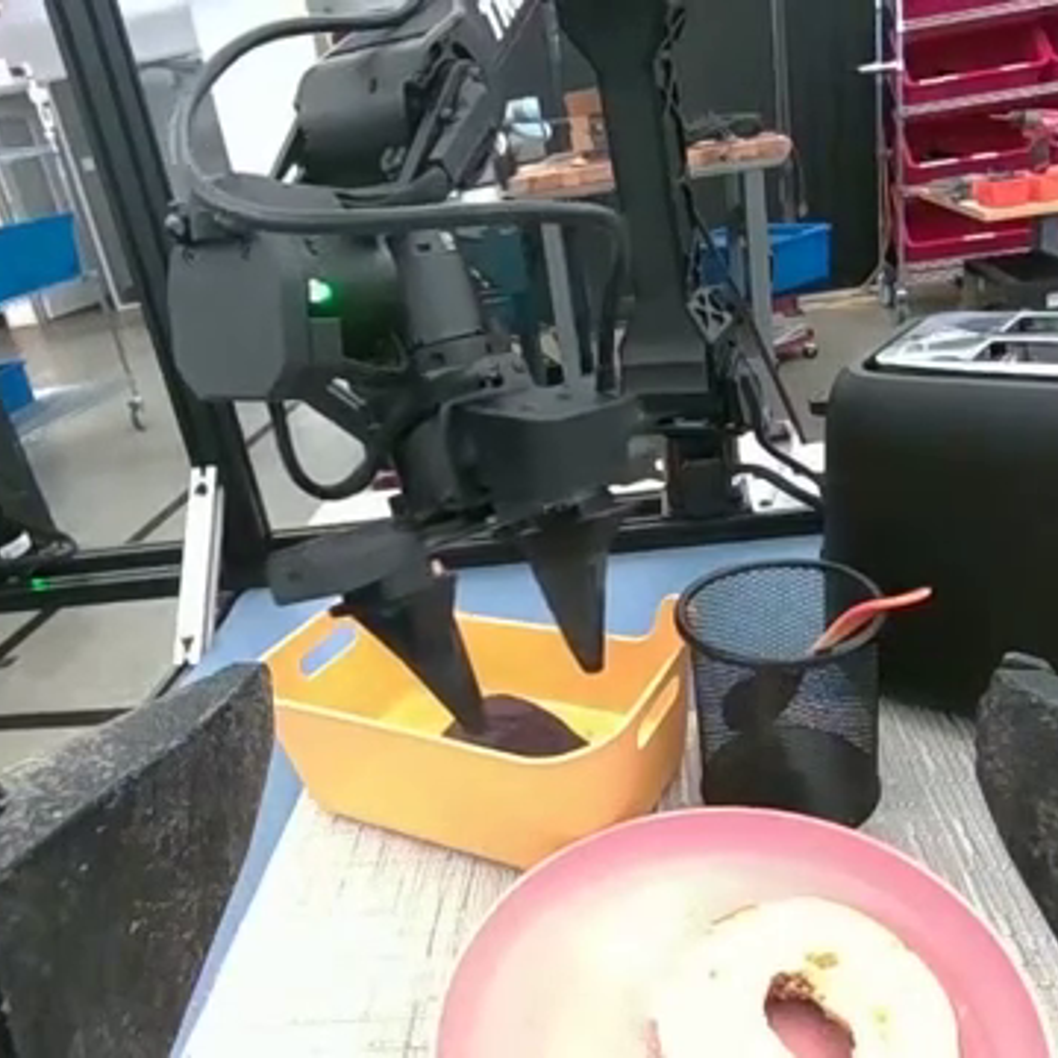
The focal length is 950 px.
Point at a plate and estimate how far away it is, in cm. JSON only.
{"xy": [574, 944], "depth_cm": 36.6}
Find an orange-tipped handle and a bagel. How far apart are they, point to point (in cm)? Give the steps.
Orange-tipped handle: pixel (862, 612), depth ≈ 37.8 cm
Bagel: pixel (797, 950), depth ≈ 33.1 cm
Offset across the image ≈ 12.2 cm
Depth offset = 37.8 - 33.1 = 4.7 cm
Total distance = sqrt(offset across the image^2 + depth offset^2) = sqrt(12.2^2 + 4.7^2) = 13.1 cm
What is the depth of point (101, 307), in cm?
440.5
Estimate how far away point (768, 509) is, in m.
0.689
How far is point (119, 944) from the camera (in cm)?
7.4
